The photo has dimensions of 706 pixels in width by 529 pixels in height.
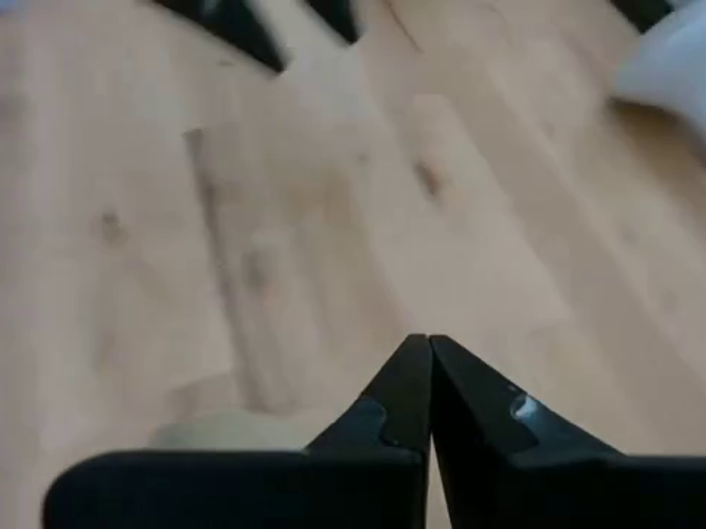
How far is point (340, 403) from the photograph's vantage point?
0.23 meters

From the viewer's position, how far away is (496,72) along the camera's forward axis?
0.34 metres

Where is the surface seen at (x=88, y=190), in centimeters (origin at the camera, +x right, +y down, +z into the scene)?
(-15.5, -4.4, 29.1)

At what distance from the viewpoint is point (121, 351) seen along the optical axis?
9.49 inches

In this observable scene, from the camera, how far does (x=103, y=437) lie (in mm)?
221

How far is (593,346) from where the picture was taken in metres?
0.24

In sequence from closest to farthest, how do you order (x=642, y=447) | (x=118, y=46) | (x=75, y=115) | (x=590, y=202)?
(x=642, y=447)
(x=590, y=202)
(x=75, y=115)
(x=118, y=46)

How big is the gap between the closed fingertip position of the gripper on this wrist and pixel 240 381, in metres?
0.15

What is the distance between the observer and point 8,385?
0.766 feet

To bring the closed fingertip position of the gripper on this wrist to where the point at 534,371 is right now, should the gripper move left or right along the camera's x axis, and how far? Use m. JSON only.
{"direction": "right", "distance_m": 0.073}

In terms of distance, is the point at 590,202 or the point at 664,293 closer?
the point at 664,293

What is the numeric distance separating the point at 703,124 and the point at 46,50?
0.45 m

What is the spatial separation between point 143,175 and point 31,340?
11.0 cm

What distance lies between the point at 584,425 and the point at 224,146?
259mm

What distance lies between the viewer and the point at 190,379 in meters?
0.23

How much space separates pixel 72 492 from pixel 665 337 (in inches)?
10.91

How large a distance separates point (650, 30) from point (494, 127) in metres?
0.17

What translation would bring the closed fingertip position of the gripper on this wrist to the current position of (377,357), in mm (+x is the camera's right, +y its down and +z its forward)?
(-5, 27, 130)

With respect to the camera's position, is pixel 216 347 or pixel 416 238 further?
pixel 416 238

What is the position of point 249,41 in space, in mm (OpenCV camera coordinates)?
(-43, -93, 203)

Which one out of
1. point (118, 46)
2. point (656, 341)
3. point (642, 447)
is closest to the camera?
point (642, 447)

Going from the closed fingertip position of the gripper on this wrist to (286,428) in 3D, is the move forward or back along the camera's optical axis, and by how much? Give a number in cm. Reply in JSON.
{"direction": "forward", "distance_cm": 11.3}

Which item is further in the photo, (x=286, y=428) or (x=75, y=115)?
(x=75, y=115)

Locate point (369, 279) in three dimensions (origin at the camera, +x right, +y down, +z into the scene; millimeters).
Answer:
(10, 8, 260)

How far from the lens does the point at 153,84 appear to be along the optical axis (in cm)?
33.7

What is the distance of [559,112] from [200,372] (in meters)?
0.28

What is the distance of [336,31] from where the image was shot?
0.780 feet
